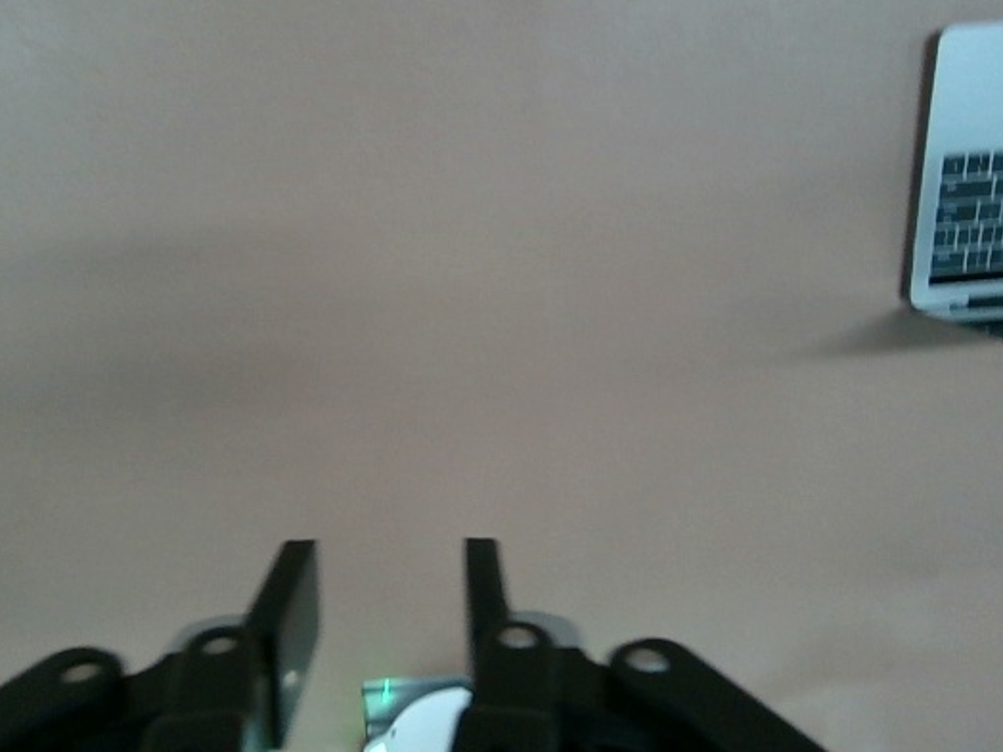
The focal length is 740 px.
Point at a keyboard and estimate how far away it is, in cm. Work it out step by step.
Position in the image: (992, 201)
Opposite edges: (987, 152), (987, 278)
Size in pixels = 278 - 152 = 126 px
Physical size ≈ 9.9 cm
Distance from the camera = focal length * physical size / size in pixels = 740 * 9.9 / 126 = 58.1 cm
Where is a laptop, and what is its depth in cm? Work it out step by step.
Position in the image: (975, 268)
Opposite edges: (975, 23), (975, 328)
Size in pixels = 328 - 23 = 305 px
Physical size ≈ 23.3 cm
Distance from the camera = focal length * physical size / size in pixels = 740 * 23.3 / 305 = 56.5 cm
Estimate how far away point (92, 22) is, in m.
0.508
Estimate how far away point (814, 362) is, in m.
0.599
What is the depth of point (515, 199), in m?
0.553
